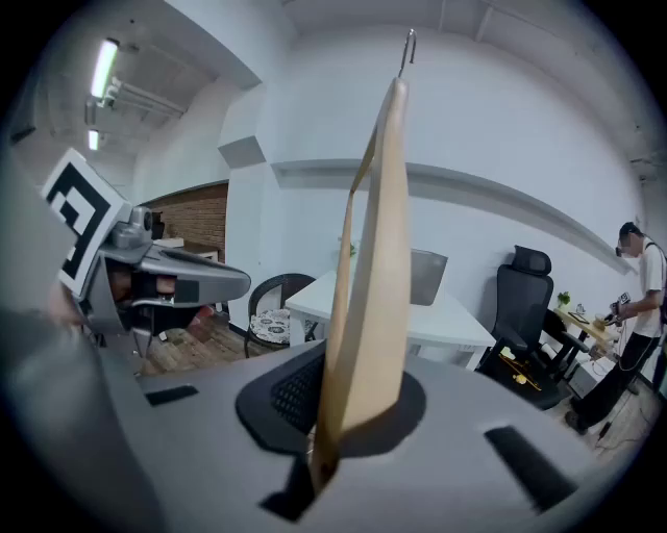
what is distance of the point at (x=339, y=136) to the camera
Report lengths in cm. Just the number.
84.6

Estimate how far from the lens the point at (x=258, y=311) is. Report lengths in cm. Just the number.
113.9

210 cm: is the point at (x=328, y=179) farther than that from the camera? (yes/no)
no

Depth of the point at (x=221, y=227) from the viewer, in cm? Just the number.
143.6

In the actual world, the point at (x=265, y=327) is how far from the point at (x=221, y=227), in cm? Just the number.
120.5

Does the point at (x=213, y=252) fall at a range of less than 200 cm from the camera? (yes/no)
yes

